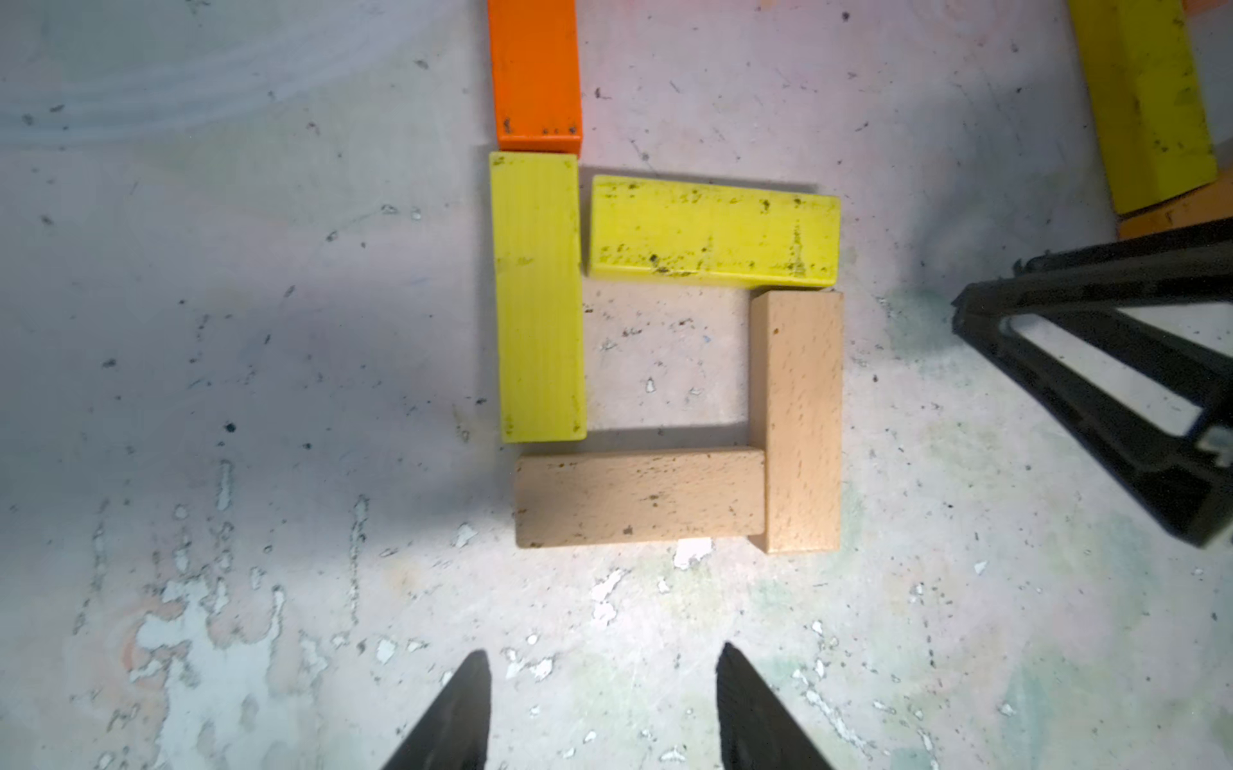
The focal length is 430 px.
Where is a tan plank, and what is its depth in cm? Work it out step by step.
Pixel: (605, 495)
Opposite edges: (515, 502), (764, 492)
Apparent span = √((764 - 515)² + (502 - 492)²) = 249 px
True span ≈ 8.8 cm
Depth = focal length · true span / apparent span = 430 · 8.8 / 249 = 15.2 cm
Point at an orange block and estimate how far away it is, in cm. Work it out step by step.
Pixel: (533, 27)
Opposite edges: (493, 79), (578, 74)
Apparent span = √((578 - 493)² + (79 - 74)²) = 85 px
True span ≈ 2.7 cm
Depth = focal length · true span / apparent span = 430 · 2.7 / 85 = 13.7 cm
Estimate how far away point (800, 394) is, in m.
0.155
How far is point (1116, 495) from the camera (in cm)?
19.0
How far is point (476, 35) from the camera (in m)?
0.148
